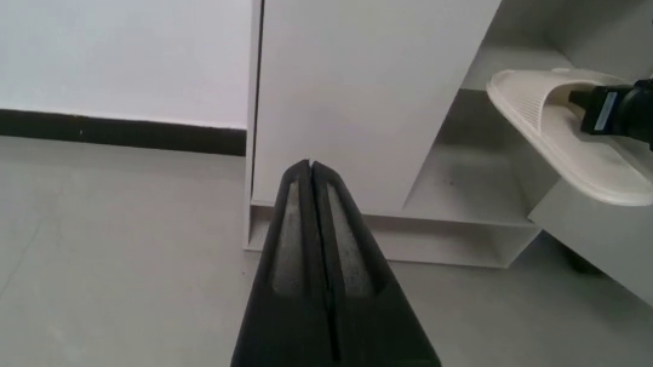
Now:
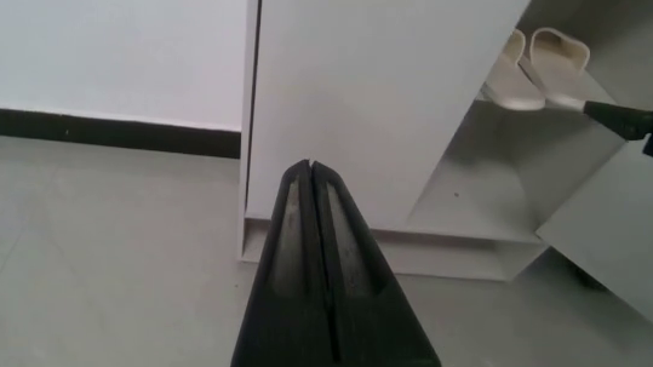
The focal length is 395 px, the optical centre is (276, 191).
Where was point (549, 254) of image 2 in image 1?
[543, 238]
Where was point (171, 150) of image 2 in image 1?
[179, 150]
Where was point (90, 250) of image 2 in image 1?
[103, 240]
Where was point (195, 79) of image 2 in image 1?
[203, 80]
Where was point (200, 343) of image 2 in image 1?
[209, 324]
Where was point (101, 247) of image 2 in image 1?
[113, 238]
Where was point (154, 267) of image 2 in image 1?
[164, 255]
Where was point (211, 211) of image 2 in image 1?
[217, 204]
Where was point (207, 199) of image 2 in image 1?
[214, 193]
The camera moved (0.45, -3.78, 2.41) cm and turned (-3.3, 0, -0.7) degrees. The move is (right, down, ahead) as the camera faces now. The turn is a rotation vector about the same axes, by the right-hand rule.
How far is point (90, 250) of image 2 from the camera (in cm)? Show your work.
Same point in image 1: (103, 240)
Lens distortion: small
Without the rotation = (103, 240) rotated by (3.3, 0, 0.7) degrees = (103, 215)
Parallax in y = 215 - 250 = -35 px
Pixels from centre = 215 - 191 = 24 px
Depth = (focal length × move down - pixels from centre × move ahead) / parallax = (395 × (-3.78) - 24 × 2.41) / (-35) = (-1493.1 - 57.84) / (-35) = -1550.94 / (-35) = 44.3 cm
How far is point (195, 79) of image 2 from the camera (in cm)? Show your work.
Same point in image 1: (203, 80)
Lens distortion: small
Without the rotation = (203, 80) rotated by (3.3, 0, 0.7) degrees = (203, 54)
Parallax in y = 54 - 79 = -25 px
Pixels from centre = 54 - 191 = -137 px
Depth = (focal length × move down - pixels from centre × move ahead) / parallax = (395 × (-3.78) - (-137) × 2.41) / (-25) = (-1493.1 - (-330.17)) / (-25) = -1162.93 / (-25) = 46.5 cm
